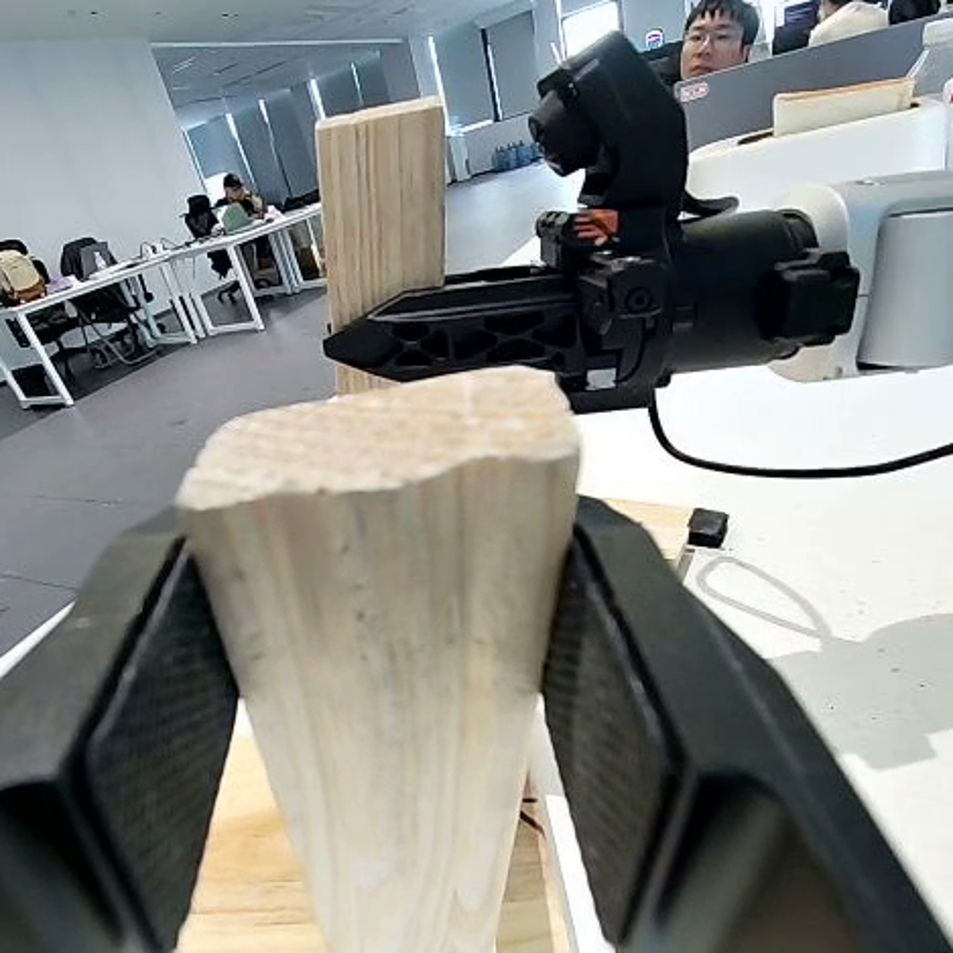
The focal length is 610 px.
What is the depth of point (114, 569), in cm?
6.9
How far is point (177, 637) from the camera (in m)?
0.07
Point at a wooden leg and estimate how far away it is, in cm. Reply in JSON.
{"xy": [385, 151], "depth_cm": 17.3}
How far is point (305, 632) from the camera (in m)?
0.08
